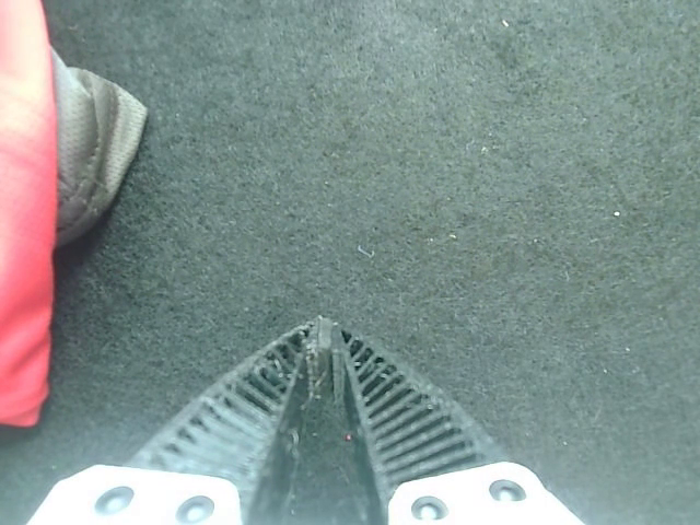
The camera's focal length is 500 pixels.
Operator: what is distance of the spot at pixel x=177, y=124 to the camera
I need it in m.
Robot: 0.159 meters.
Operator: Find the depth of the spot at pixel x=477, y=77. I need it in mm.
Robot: 150 millimeters.
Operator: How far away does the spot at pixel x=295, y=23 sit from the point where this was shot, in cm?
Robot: 15.6 centimeters.
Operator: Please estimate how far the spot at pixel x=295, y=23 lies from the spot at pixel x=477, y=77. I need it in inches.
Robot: 2.3 inches.
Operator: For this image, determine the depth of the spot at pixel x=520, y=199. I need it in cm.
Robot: 14.9 centimeters.
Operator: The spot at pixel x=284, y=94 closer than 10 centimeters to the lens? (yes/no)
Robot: No.
